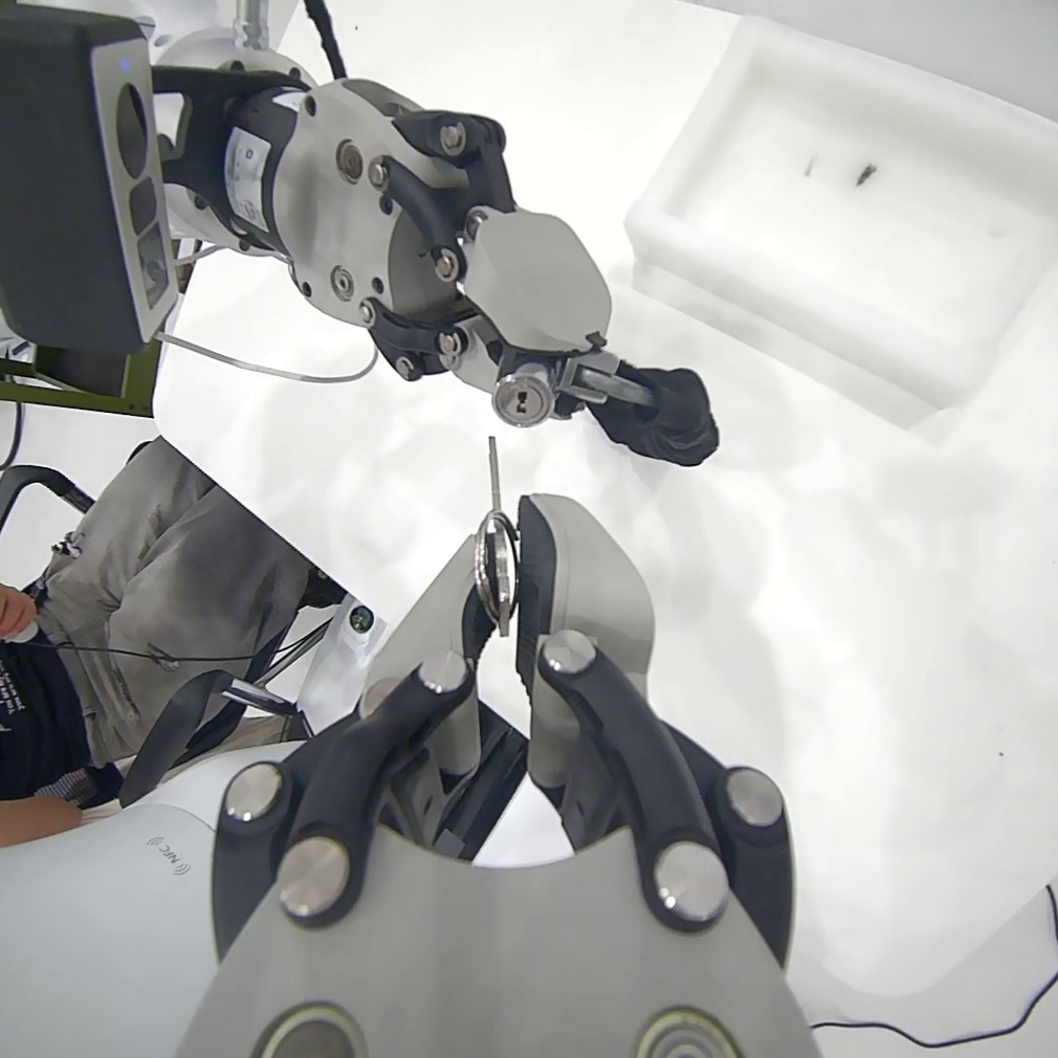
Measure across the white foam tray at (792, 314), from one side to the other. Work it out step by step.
Physical span: about 20.1 cm
Opposite edges: (784, 362), (934, 76)
Apparent span = sqrt((934 - 784)^2 + (362 - 76)^2) = 323 px
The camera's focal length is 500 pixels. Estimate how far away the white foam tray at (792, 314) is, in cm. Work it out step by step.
Depth = focal length * physical span / apparent span = 500 * 20.1 / 323 = 31.1 cm
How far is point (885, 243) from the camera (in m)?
0.324
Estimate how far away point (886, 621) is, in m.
0.352
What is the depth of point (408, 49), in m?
0.460
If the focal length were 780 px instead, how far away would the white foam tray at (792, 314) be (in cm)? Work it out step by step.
Depth = focal length * physical span / apparent span = 780 * 20.1 / 323 = 48.5 cm
